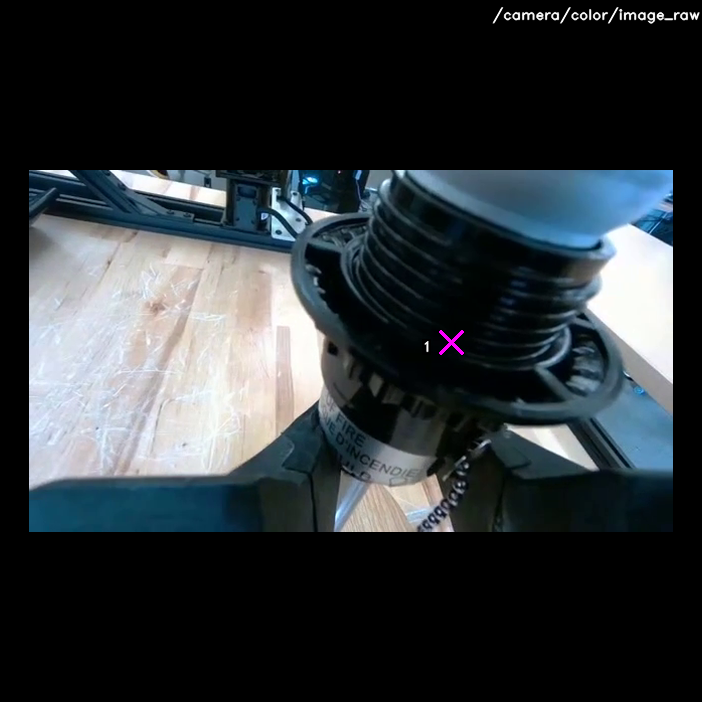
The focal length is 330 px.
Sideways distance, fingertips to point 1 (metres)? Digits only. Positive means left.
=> -0.007
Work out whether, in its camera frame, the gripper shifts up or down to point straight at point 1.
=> up
